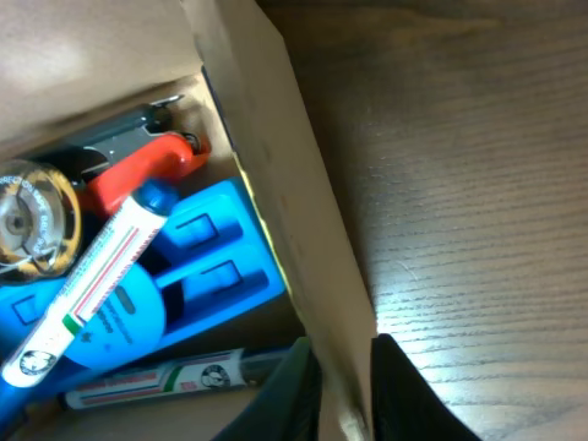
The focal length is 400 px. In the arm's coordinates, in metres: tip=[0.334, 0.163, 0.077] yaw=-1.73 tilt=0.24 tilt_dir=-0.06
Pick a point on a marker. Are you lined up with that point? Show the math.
Marker: pixel (131, 228)
Going straight down, the gripper lands at: (343, 364)
Error right in the picture ≈ -0.073 m
Error up in the picture ≈ 0.024 m
Picture right, in the arm's axes = (cos(yaw), sin(yaw)) = (cos(-1.73), sin(-1.73)) = (-0.159, -0.987)
Picture up, in the arm's axes = (-sin(yaw), cos(yaw)) = (0.987, -0.159)
Move = error right × picture right + error up × picture up = -0.073 × (-0.159, -0.987) + 0.024 × (0.987, -0.159) = (0.035, 0.068) m
Target = tip + move = (0.334, 0.163) + (0.035, 0.068) = (0.369, 0.231) m
Distance to move = √(0.035² + 0.068²) = 0.076 m
Lined up (within 0.02 m)? 0.076 ≥ 0.02, so no
